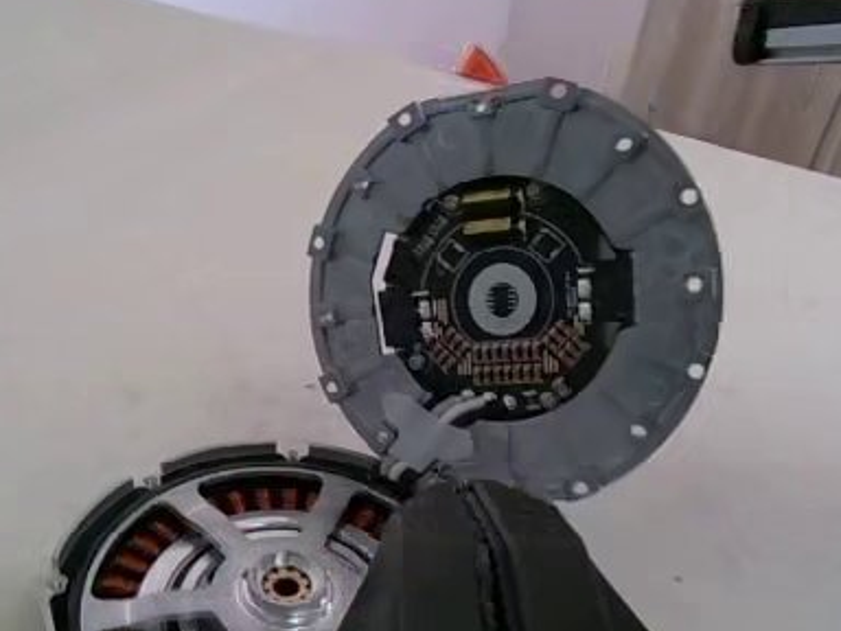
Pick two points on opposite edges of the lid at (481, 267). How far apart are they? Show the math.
True size ≈ 8.0 cm
Opposite edges: (321, 222), (717, 335)
Size in the image = √((717 - 321)² + (335 - 222)²) = 412 px
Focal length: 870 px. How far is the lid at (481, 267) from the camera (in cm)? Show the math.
Distance from the camera = focal length × true size / size in the image = 870 × 8.0 / 412 = 16.9 cm
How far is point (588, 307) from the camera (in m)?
0.161
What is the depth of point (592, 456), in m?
0.166
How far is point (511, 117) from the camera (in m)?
0.153
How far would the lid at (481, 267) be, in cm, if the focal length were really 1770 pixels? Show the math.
Distance from the camera = focal length × true size / size in the image = 1770 × 8.0 / 412 = 34.4 cm
